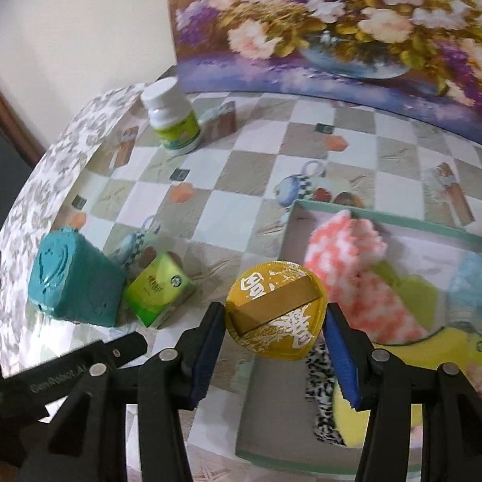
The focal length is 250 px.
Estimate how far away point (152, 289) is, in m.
0.21
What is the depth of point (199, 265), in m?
0.25
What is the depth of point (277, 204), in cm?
26.8
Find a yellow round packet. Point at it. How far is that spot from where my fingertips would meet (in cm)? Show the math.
Where the fingertips would meet: at (273, 310), depth ≈ 12.9 cm
Yellow round packet: at (287, 337), depth ≈ 10.9 cm
Ahead = object depth − fingertip depth = 10.9 − 12.9 = -2.0 cm
Right of the fingertips ≈ 0.7 cm
Down from the fingertips ≈ 0.8 cm
Straight-line distance = √(ahead² + right² + down²) = √((-2.0)² + 0.7² + 0.8²) = 2.3 cm
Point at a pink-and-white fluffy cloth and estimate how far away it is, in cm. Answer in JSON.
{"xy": [343, 248], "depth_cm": 18.6}
